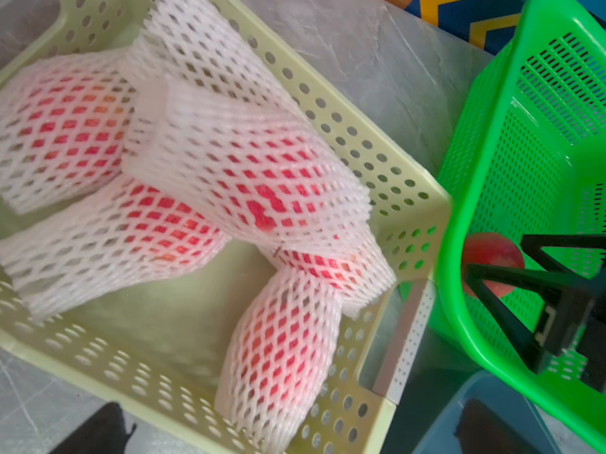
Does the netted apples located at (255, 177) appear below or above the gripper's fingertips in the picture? above
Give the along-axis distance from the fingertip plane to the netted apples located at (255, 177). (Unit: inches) 3.4
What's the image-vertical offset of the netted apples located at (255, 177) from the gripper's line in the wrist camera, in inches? up: 1.5
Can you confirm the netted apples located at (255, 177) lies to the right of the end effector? no
